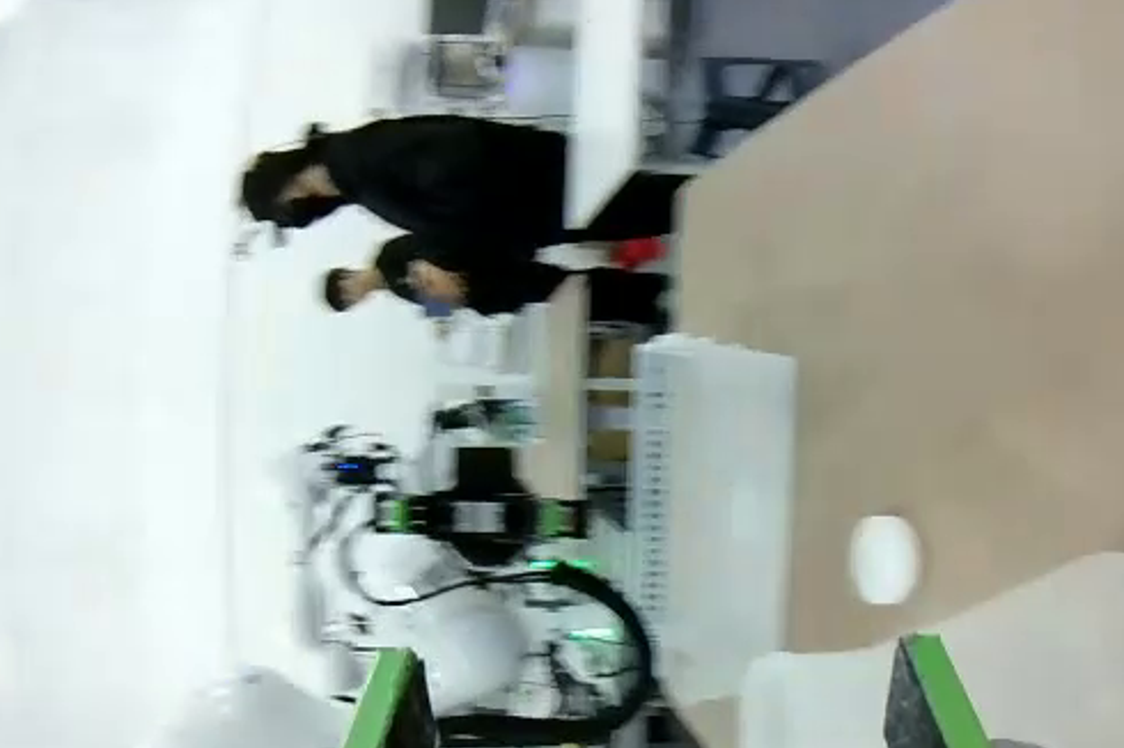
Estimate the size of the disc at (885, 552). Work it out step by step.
Actual size ≈ 5.2 cm
Edges: (885, 517), (885, 604)
Size in the image = 604 - 517 = 87 px
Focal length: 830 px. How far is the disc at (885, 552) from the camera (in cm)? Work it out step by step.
Distance from the camera = focal length · actual size / size in the image = 830 · 5.2 / 87 = 49.6 cm
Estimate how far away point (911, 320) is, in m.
0.47
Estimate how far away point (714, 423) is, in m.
0.61
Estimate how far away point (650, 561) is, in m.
0.81
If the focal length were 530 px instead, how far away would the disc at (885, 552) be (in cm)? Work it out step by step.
Distance from the camera = focal length · actual size / size in the image = 530 · 5.2 / 87 = 31.7 cm
